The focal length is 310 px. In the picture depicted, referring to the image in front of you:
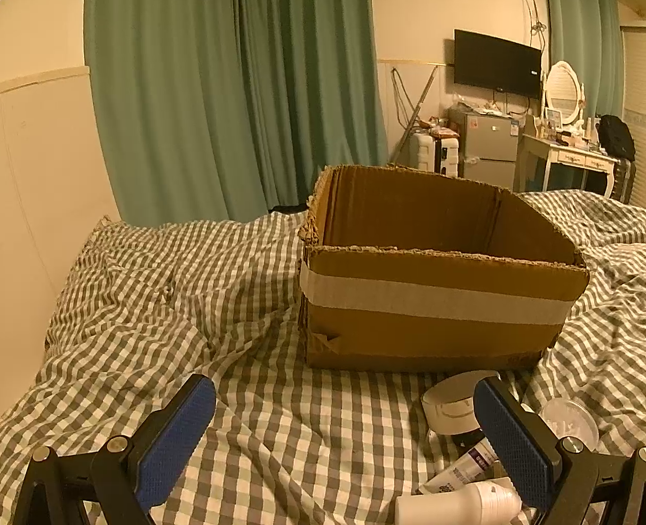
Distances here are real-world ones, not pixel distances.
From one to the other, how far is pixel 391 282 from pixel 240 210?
1772 millimetres

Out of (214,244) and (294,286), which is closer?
(294,286)

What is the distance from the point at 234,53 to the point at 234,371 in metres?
2.185

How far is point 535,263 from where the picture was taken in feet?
0.730

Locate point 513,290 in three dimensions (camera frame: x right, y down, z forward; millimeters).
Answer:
(164, 22, 236)

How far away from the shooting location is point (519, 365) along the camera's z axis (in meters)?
0.290

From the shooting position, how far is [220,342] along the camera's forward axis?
0.364 metres

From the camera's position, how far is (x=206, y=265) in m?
0.550

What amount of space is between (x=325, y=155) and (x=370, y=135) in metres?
0.366

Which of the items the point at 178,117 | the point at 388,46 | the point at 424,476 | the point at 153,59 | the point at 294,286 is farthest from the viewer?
the point at 388,46

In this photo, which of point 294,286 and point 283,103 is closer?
point 294,286

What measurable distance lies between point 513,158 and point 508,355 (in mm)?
2040

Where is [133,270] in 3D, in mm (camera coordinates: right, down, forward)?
(-360, 9, 518)

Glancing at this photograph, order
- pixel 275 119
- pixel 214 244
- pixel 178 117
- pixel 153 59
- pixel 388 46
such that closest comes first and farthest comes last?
pixel 214 244 → pixel 153 59 → pixel 178 117 → pixel 388 46 → pixel 275 119

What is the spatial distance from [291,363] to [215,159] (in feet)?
5.221

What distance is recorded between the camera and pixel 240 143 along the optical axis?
1.974m

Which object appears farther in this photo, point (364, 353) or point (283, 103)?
point (283, 103)

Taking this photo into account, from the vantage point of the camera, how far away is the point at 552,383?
262mm

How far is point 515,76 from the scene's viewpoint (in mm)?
1729

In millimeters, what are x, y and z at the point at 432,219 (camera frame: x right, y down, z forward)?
(162, -66, 447)

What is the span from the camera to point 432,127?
6.086ft

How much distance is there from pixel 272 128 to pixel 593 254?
87.94 inches

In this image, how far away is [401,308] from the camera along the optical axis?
24.7 cm
